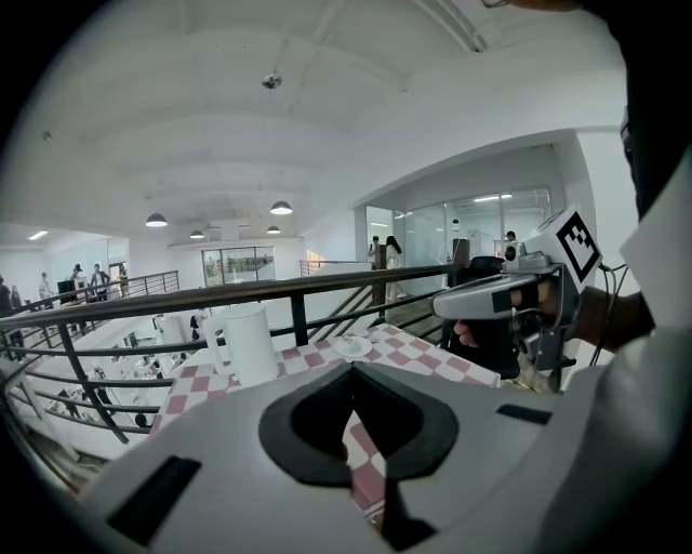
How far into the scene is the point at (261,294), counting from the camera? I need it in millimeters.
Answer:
around 626 millimeters
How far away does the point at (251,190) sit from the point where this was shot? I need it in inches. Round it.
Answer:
around 160 inches
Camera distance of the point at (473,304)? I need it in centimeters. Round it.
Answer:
around 13 centimeters
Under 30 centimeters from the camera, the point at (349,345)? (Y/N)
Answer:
N
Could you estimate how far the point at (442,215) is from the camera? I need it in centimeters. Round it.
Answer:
around 350 centimeters
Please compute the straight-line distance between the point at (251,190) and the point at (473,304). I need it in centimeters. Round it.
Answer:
around 562 centimeters
